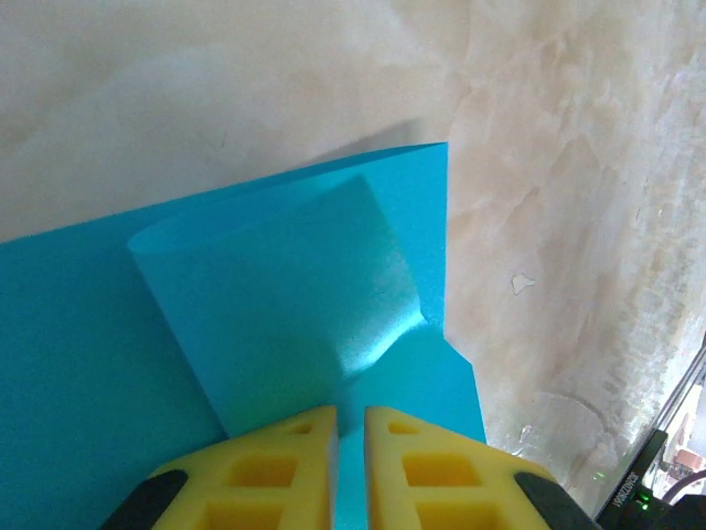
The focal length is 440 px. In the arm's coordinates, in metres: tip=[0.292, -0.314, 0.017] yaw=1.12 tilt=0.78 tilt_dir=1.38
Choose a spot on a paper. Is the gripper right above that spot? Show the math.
Paper: at (277, 332)
Spot straight below the gripper: (349, 426)
Offset right in the image ≈ -0.018 m
Offset up in the image ≈ 0.027 m
Image right, in the arm's axes = (cos(yaw), sin(yaw)) = (cos(1.12), sin(1.12)) = (0.436, 0.900)
Image up, in the arm's axes = (-sin(yaw), cos(yaw)) = (-0.900, 0.436)
Move = offset right × image right + offset up × image up = -0.018 × (0.436, 0.900) + 0.027 × (-0.900, 0.436) = (-0.032, -0.004) m
Goal = tip + move = (0.292, -0.314) + (-0.032, -0.004) = (0.260, -0.318) m
Length of the move = √((-0.032)² + (-0.004)²) = 0.032 m
Lined up (within 0.02 m)? 0.032 ≥ 0.02, so no
